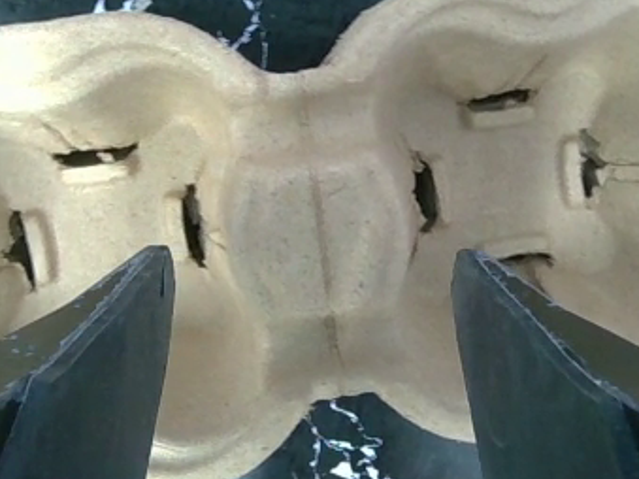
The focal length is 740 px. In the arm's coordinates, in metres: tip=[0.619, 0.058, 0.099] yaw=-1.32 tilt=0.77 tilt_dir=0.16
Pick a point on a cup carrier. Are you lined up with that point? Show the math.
Cup carrier: at (313, 180)
Going straight down, the gripper lands at: (311, 264)
Gap right in the image ≈ 0.000 m
Gap up in the image ≈ 0.020 m
Image right, in the arm's axes = (cos(yaw), sin(yaw)) = (cos(-1.32), sin(-1.32)) = (0.248, -0.969)
Image up, in the arm's axes = (-sin(yaw), cos(yaw)) = (0.969, 0.248)
Move = gap right * image right + gap up * image up = 0.000 * (0.248, -0.969) + 0.020 * (0.969, 0.248) = (0.019, 0.005) m
Target = tip + move = (0.619, 0.058) + (0.019, 0.005) = (0.638, 0.063) m
Distance to move = sqrt(0.019^2 + 0.005^2) = 0.01965 m
Lined up (within 0.02 m)? 0.01965 < 0.02, so yes
